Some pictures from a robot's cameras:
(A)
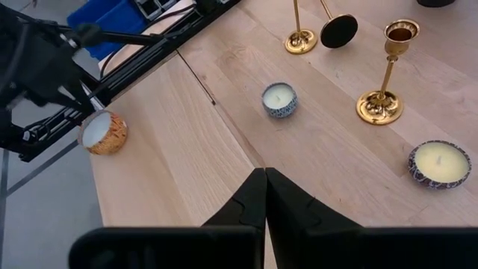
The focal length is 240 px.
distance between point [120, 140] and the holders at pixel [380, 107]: 400 millimetres
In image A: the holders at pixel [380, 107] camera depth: 382 millimetres
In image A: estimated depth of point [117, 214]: 299 millimetres
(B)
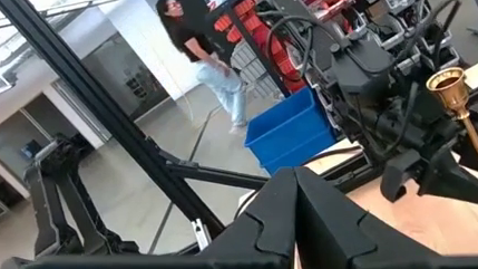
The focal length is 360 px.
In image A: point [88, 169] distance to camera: 1716 millimetres
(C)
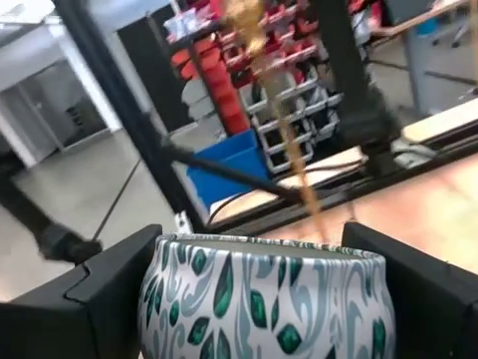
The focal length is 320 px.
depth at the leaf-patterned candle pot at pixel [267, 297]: 63 millimetres
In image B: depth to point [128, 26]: 5178 millimetres
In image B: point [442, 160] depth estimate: 362 millimetres
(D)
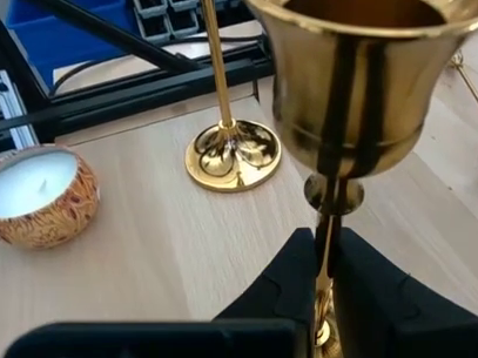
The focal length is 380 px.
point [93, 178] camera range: 244 millimetres
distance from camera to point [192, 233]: 231 millimetres
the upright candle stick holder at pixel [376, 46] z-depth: 57 millimetres
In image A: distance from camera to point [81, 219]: 1544 millimetres
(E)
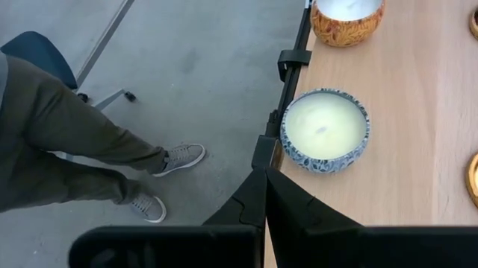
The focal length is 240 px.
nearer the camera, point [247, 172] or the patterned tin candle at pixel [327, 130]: the patterned tin candle at pixel [327, 130]
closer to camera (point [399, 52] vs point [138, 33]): point [399, 52]
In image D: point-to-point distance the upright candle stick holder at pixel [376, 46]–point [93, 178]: 218 millimetres
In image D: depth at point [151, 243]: 230 millimetres
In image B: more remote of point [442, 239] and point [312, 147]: point [312, 147]
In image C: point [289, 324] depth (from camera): 62 millimetres
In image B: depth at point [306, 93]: 2521 millimetres
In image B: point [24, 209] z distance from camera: 5340 millimetres
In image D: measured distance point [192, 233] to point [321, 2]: 170 millimetres
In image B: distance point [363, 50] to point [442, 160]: 144 millimetres
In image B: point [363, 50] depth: 399 millimetres
